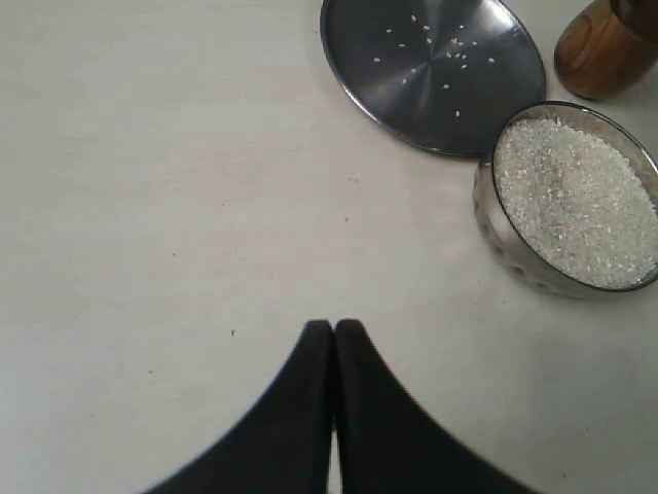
Q1. Is the target, the bowl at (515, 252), left or right of where the fingers are?
A1. Right.

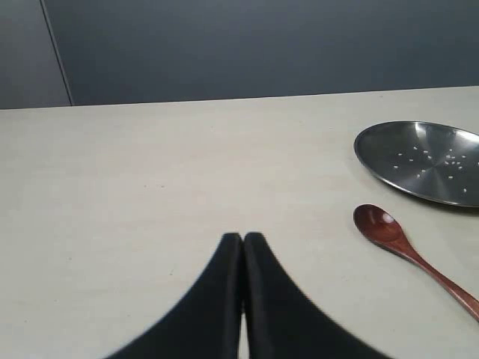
Q2. Is the target, the spoon, left or right of where the fingers are?
A2. Right.

